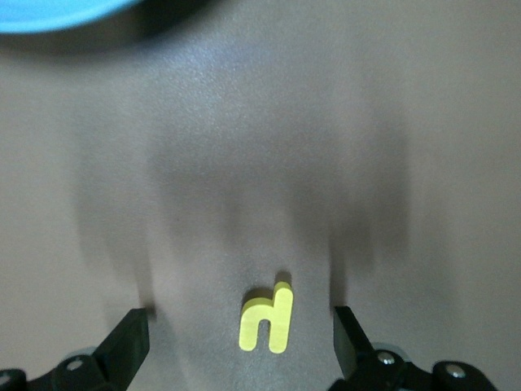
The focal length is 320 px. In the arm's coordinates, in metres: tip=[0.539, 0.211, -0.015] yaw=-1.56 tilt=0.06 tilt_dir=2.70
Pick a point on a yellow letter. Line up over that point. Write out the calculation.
Yellow letter: pixel (259, 309)
Going straight down, the gripper lands at: (241, 311)
Offset right in the image ≈ 0.009 m
Offset up in the image ≈ 0.010 m
Image right, in the arm's axes = (cos(yaw), sin(yaw)) = (cos(-1.56), sin(-1.56)) = (0.011, -1.000)
Image up, in the arm's axes = (-sin(yaw), cos(yaw)) = (1.000, 0.011)
Move = offset right × image right + offset up × image up = 0.009 × (0.011, -1.000) + 0.010 × (1.000, 0.011) = (0.010, -0.009) m
New position = tip + move = (0.539, 0.211) + (0.010, -0.009) = (0.549, 0.202) m
Distance to move = √(0.010² + (-0.009)²) = 0.013 m
Lined up to begin with (within 0.02 m)? 0.013 < 0.02, so yes
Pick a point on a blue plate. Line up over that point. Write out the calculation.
Blue plate: pixel (20, 15)
Going straight down, the gripper lands at: (241, 311)
Offset right in the image ≈ -0.075 m
Offset up in the image ≈ 0.132 m
Image right, in the arm's axes = (cos(yaw), sin(yaw)) = (cos(-1.56), sin(-1.56)) = (0.011, -1.000)
Image up, in the arm's axes = (-sin(yaw), cos(yaw)) = (1.000, 0.011)
Move = offset right × image right + offset up × image up = -0.075 × (0.011, -1.000) + 0.132 × (1.000, 0.011) = (0.131, 0.076) m
New position = tip + move = (0.539, 0.211) + (0.131, 0.076) = (0.670, 0.287) m
Distance to move = √(0.131² + 0.076²) = 0.151 m
Lined up to begin with (within 0.02 m)? 0.151 ≥ 0.02, so no
